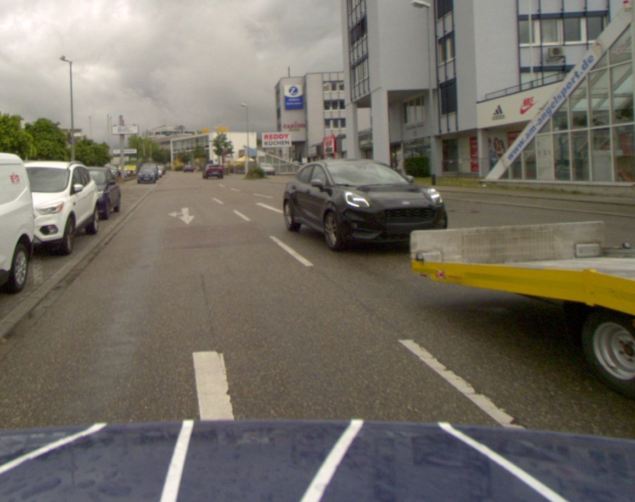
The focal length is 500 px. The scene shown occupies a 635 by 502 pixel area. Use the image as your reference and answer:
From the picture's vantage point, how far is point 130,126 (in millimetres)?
47731

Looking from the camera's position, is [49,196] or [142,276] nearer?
[142,276]

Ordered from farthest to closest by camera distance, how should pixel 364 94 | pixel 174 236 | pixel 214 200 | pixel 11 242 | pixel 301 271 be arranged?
pixel 364 94
pixel 214 200
pixel 174 236
pixel 301 271
pixel 11 242

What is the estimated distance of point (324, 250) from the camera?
9.42 metres

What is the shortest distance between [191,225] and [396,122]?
34236 millimetres

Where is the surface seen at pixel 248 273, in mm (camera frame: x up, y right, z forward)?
(-354, -1069, 7615)

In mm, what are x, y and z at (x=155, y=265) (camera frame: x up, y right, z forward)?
(-287, -2729, 8154)

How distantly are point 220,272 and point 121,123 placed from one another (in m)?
45.9

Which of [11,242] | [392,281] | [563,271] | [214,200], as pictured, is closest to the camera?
[11,242]

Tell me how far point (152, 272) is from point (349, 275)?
2955mm

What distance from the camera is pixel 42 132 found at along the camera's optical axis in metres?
17.5

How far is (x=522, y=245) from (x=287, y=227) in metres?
5.69

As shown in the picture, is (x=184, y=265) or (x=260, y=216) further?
(x=260, y=216)

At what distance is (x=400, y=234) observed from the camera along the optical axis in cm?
804

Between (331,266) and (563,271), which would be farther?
(331,266)

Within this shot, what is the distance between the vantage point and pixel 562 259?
6312 mm

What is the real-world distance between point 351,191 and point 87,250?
541 cm

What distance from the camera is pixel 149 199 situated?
22697 mm

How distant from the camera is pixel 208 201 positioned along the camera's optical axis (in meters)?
20.5

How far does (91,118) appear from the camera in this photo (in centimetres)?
3970

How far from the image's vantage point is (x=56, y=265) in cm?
810

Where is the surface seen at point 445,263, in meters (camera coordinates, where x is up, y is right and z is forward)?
(-0.10, 1.28, 5.95)

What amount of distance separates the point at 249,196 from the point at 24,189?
638 inches
